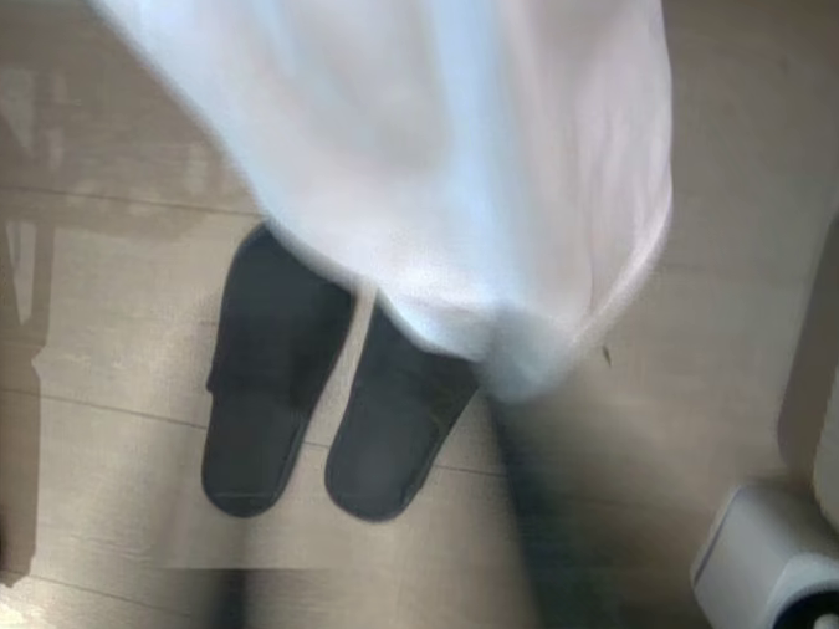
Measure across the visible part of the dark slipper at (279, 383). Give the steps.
Actual span: about 10.5 cm
Endpoints: (214, 357), (318, 399)
Apparent span = sqrt((318 - 214)^2 + (399 - 357)^2) = 112 px
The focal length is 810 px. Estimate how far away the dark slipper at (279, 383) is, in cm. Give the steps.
Distance from the camera = focal length * actual span / apparent span = 810 * 10.5 / 112 = 75.9 cm
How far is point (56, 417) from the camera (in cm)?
82.6
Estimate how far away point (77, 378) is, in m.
0.81
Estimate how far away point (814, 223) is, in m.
0.63
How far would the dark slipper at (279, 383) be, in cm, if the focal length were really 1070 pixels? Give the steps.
Distance from the camera = focal length * actual span / apparent span = 1070 * 10.5 / 112 = 100.3 cm
